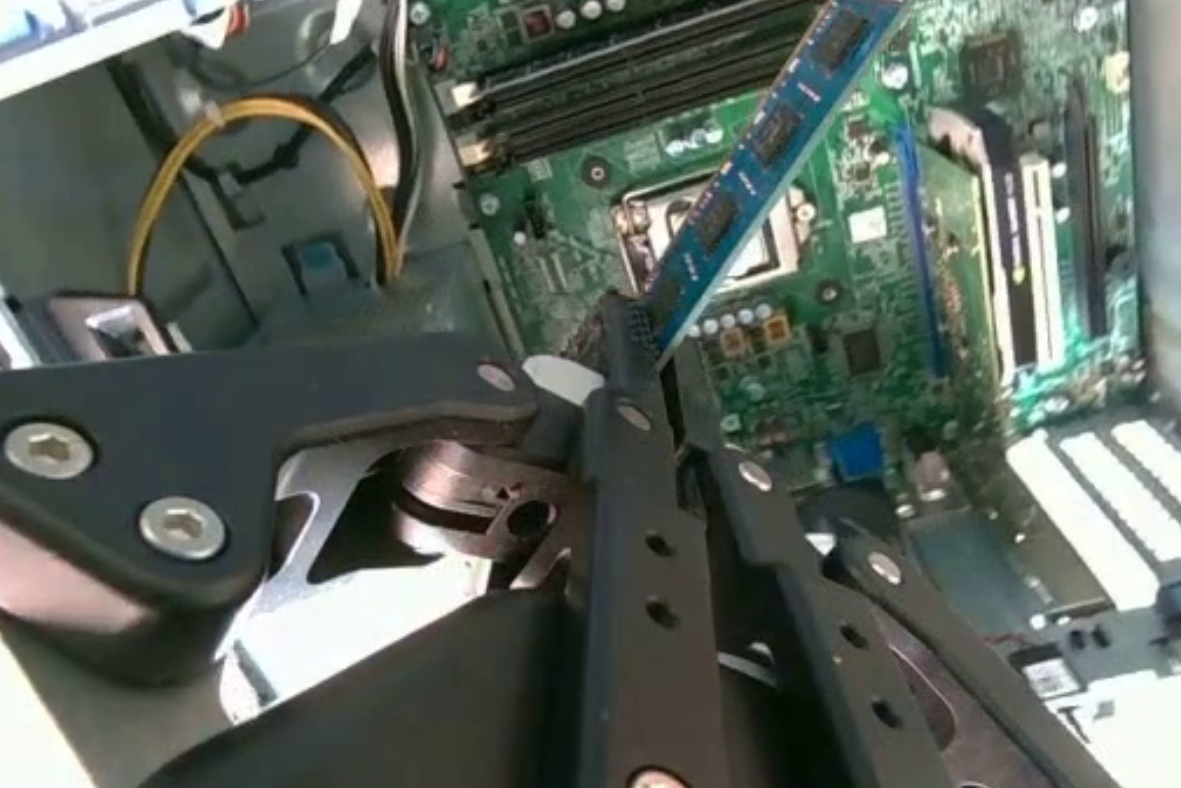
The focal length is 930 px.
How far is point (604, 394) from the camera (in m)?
0.129
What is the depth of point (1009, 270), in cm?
29.4
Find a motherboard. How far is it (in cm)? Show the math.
Position in the image: (927, 307)
Edge pixels: (464, 189), (1130, 189)
Size in pixels = 1130 - 464 = 666 px
Actual size ≈ 25.5 cm
Depth = focal length × actual size / size in pixels = 930 × 25.5 / 666 = 35.6 cm
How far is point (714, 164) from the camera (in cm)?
35.0
